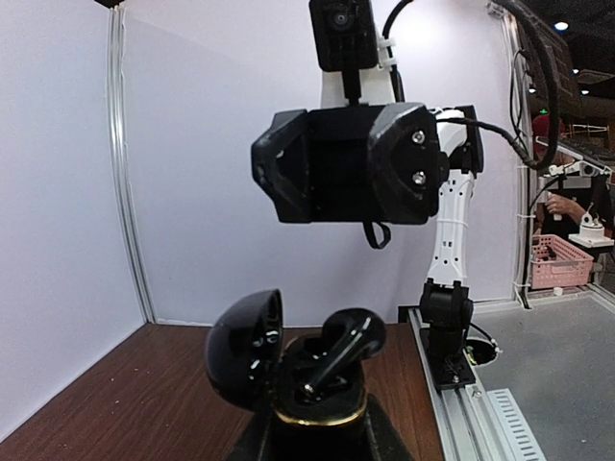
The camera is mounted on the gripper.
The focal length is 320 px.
<question>What's the depth of the spot at (409, 173) in this frame?</question>
<answer>6.3in</answer>
<question>Camera distance of the spot at (64, 370)?</question>
<answer>20.6in</answer>
<question>Looking at this photo, would you say the spot at (453, 96) is nearer to the camera than the spot at (237, 221)? Reply YES or NO.</question>
<answer>YES</answer>
<question>What's the depth to the spot at (280, 38)?</question>
<answer>25.8in</answer>
<question>In terms of distance to the camera, which is greater: the spot at (332, 195) or the spot at (57, 247)?</question>
<answer>the spot at (57, 247)</answer>
<question>Estimate the real-world distance between the spot at (64, 370) and the spot at (409, 173).</question>
<answer>30.3in</answer>
<question>The spot at (453, 96) from the spot at (237, 221), distance?</question>
<answer>22.8in</answer>
